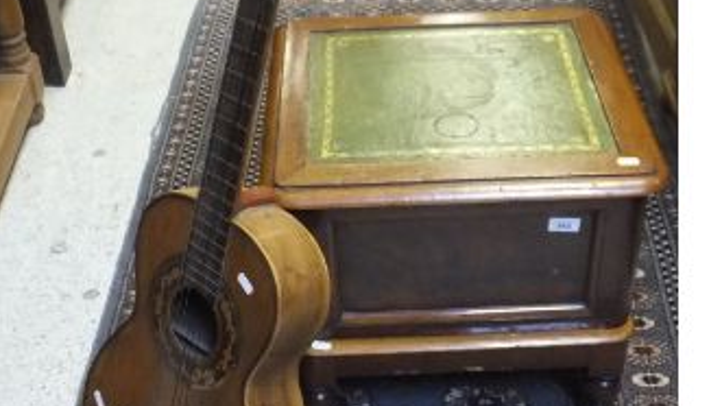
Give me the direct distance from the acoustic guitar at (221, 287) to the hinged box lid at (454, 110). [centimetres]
I get 40.3 cm.
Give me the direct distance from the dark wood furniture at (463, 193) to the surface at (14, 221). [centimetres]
I get 87.3 cm.
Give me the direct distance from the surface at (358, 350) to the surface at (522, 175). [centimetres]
I get 31.0 cm.
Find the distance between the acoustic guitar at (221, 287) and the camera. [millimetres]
It's about 1804 mm away.
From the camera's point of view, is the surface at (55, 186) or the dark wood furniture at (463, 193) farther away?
The surface at (55, 186) is farther.
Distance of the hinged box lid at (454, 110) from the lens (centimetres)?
Somewhere near 202.2 cm.
